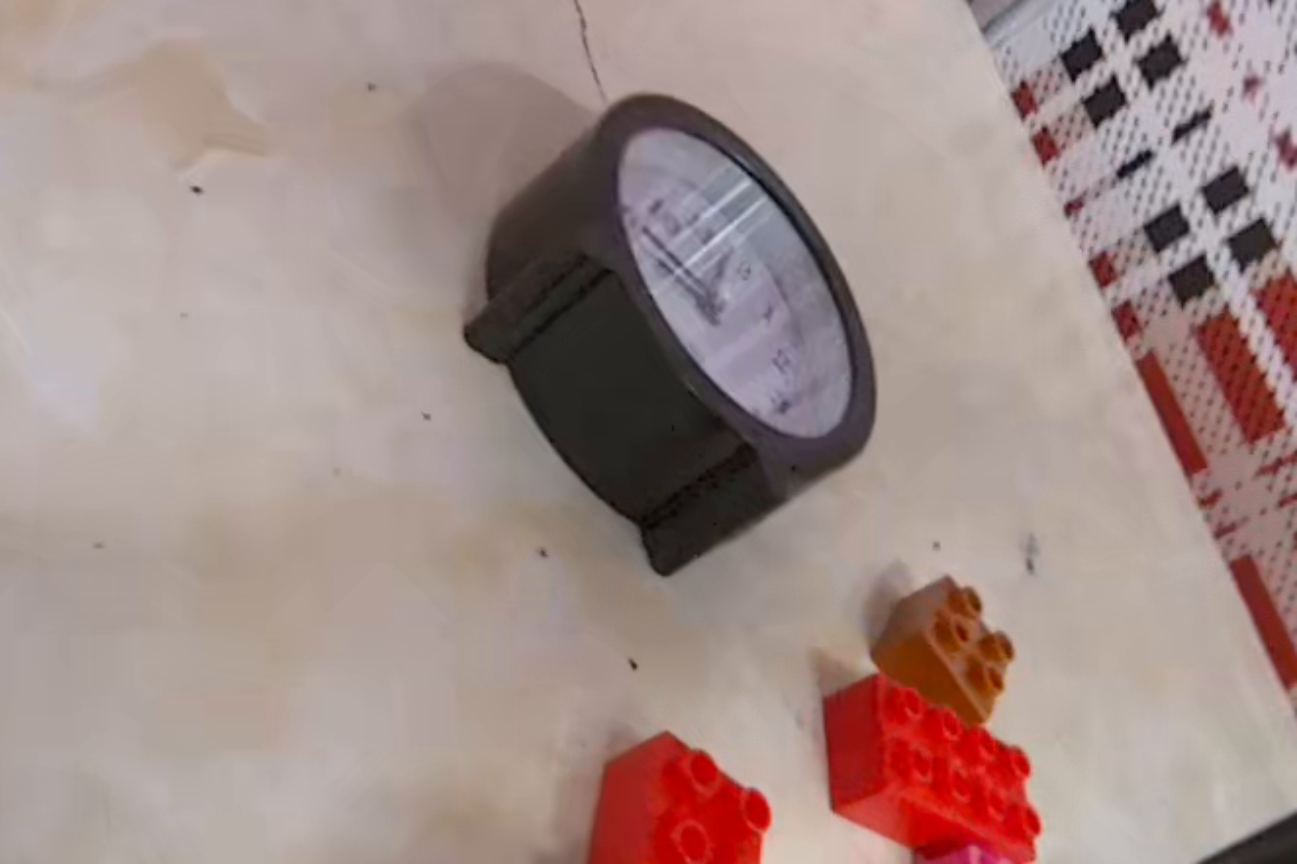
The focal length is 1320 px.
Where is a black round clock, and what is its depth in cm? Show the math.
Position in the image: (651, 363)
Opposite edges: (546, 168), (806, 484)
Span in the image = sqrt((806 - 546)^2 + (484 - 168)^2) = 409 px
Actual span: about 9.5 cm
Distance from the camera = focal length * actual span / span in the image = 1320 * 9.5 / 409 = 30.7 cm
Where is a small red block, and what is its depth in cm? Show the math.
Position in the image: (676, 819)
Opposite edges: (597, 806), (760, 851)
Span in the image = sqrt((760 - 597)^2 + (851 - 806)^2) = 169 px
Actual span: about 3.6 cm
Distance from the camera = focal length * actual span / span in the image = 1320 * 3.6 / 169 = 28.1 cm
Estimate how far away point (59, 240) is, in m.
0.25
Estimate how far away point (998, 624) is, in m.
0.45
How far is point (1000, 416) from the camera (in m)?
0.52
